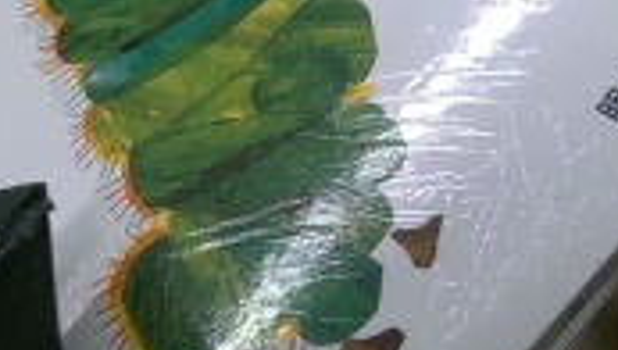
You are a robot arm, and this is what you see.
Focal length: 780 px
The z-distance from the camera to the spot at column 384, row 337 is 3.3 inches.
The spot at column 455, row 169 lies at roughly 3.6 inches from the camera.
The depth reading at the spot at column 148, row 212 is 3.8 inches.
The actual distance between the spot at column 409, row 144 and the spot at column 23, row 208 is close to 1.8 inches.
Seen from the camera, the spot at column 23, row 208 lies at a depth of 3.4 inches.
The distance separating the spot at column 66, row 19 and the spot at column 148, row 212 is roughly 1.6 inches.
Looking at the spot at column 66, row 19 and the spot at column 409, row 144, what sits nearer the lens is the spot at column 409, row 144.
